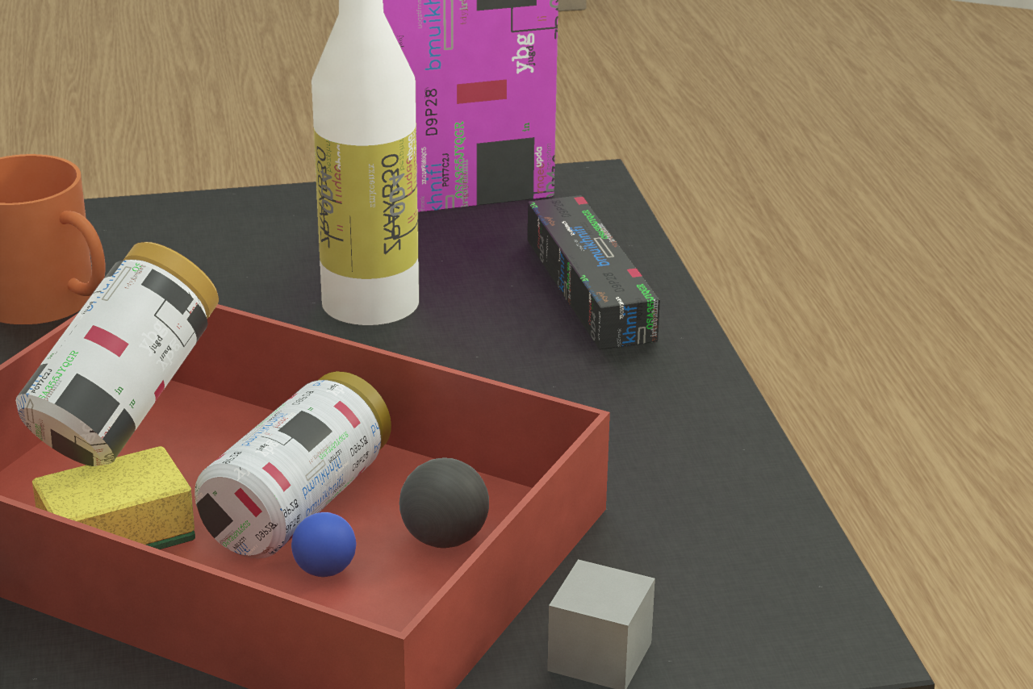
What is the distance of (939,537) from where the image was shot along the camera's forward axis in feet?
8.582

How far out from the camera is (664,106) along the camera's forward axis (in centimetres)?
392.8

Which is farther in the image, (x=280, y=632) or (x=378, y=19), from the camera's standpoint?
(x=378, y=19)

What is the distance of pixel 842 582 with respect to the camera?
3.896 ft

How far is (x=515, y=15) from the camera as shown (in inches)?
61.95

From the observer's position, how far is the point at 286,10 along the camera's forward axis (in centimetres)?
439.6

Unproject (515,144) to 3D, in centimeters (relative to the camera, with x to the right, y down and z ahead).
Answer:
(-0.1, -17.1, 163.1)

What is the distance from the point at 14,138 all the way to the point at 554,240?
248.1cm

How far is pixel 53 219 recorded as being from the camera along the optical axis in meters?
1.430

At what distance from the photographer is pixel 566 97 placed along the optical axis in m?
3.964

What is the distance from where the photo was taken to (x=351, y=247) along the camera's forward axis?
143.3 centimetres

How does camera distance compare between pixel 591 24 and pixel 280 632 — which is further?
pixel 591 24

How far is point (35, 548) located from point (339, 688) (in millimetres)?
212

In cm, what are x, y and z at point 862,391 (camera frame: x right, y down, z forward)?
(53.5, 7.3, 294.9)

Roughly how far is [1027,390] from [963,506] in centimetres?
35.6

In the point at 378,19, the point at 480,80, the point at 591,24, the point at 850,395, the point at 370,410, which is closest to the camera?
the point at 370,410

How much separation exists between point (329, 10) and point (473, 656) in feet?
11.316
